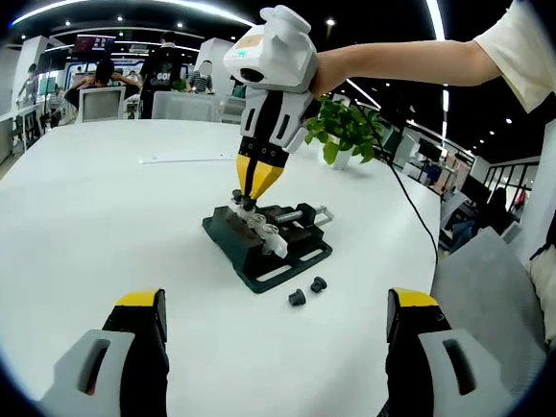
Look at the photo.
Looking through the camera, pixel 211,133 is about 0.813 m away.
The Euclidean distance from pixel 211,133 to pixel 101,178 measures 0.592 m.
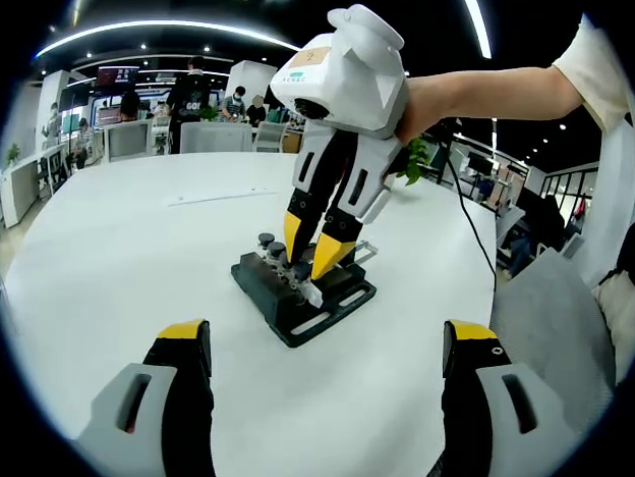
Looking through the camera, pixel 481,91 is about 0.117 m away.
The Euclidean distance from pixel 196,297 to pixel 446,314 measures 0.344 m.
